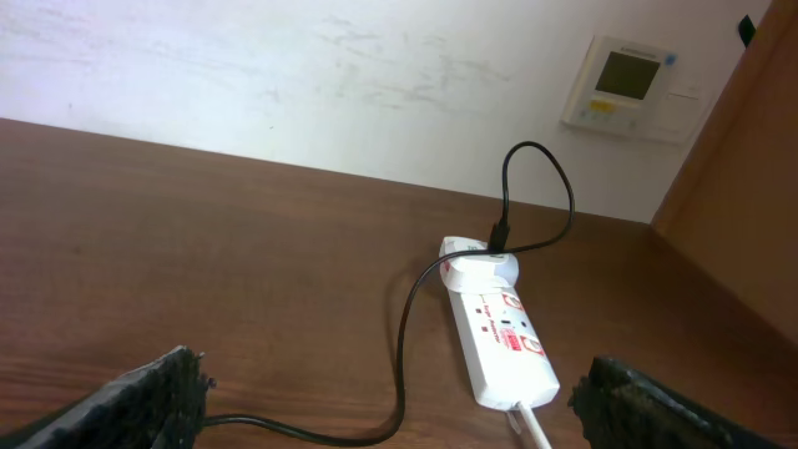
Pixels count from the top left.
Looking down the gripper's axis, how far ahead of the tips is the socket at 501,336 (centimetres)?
The socket at 501,336 is 19.3 centimetres ahead.
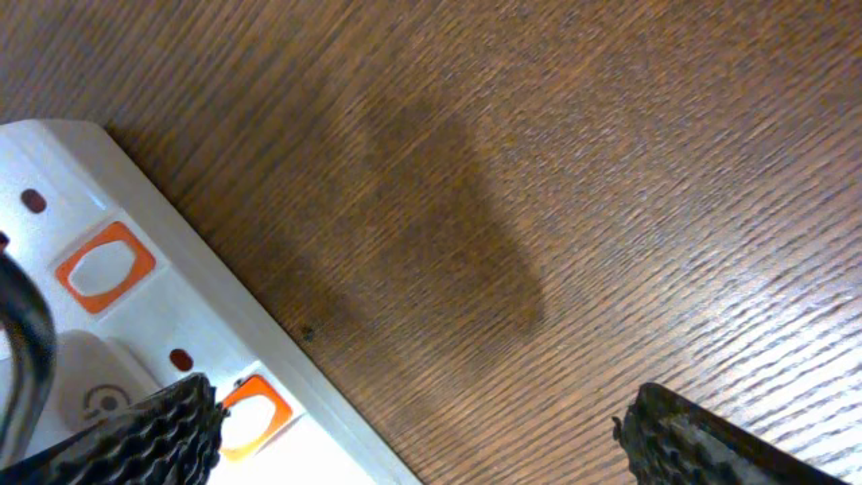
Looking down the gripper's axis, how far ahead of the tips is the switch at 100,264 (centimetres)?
The switch at 100,264 is 3.0 centimetres ahead.
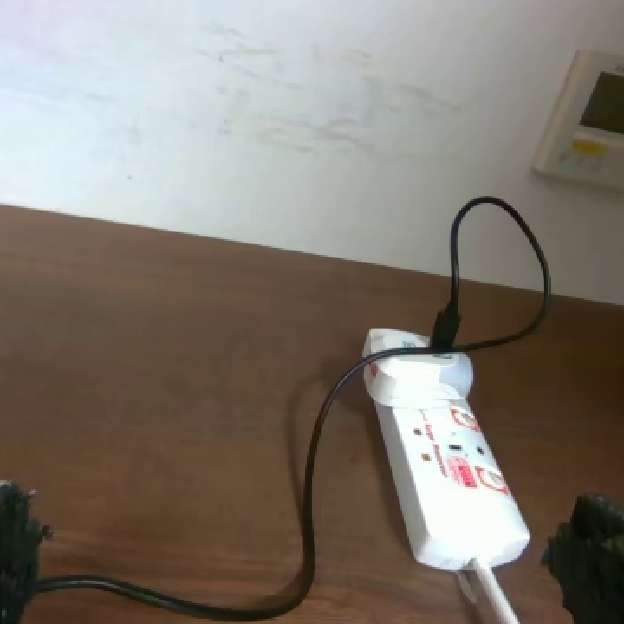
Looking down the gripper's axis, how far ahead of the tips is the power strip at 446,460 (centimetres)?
The power strip at 446,460 is 19.9 centimetres ahead.
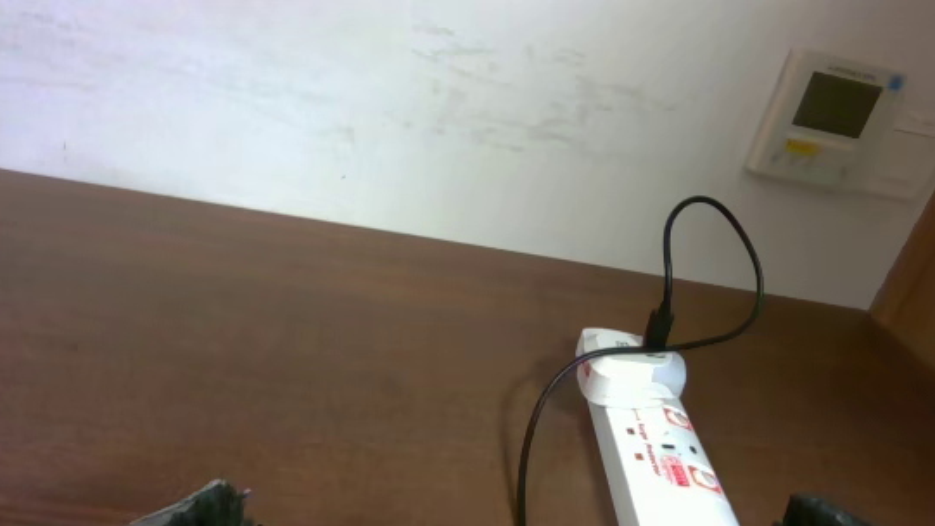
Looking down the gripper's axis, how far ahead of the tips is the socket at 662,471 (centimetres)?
The socket at 662,471 is 18.9 centimetres ahead.
